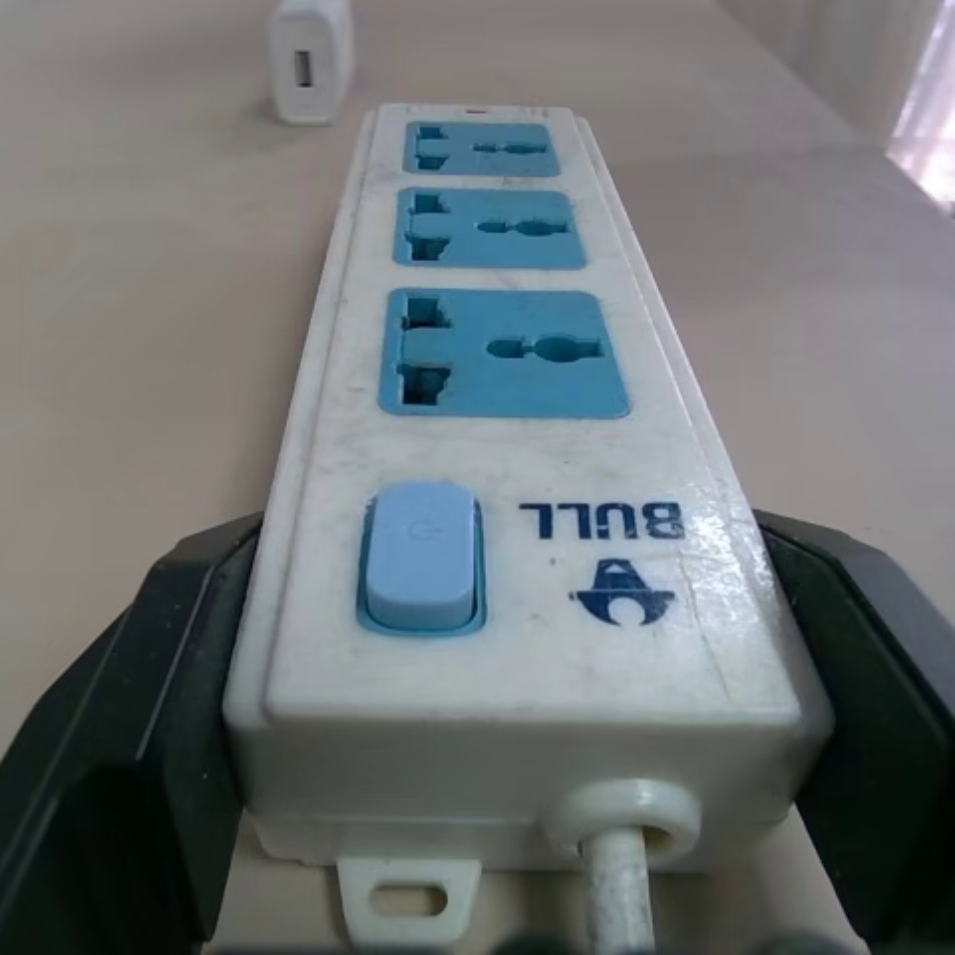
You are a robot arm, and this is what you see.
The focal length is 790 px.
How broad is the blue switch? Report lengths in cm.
~1.1 centimeters
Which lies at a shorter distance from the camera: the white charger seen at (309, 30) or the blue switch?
the blue switch
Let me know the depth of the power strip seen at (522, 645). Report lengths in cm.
~7.5 centimeters
